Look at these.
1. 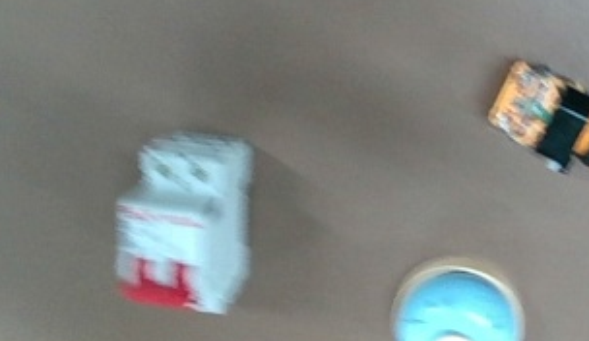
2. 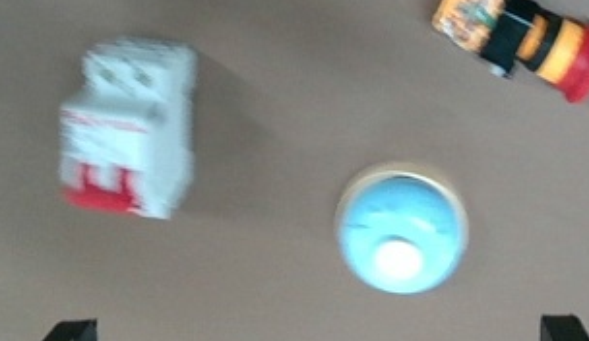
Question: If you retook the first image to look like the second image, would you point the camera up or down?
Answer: down

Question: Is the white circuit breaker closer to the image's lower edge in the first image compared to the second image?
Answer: yes

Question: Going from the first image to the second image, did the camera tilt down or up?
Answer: down

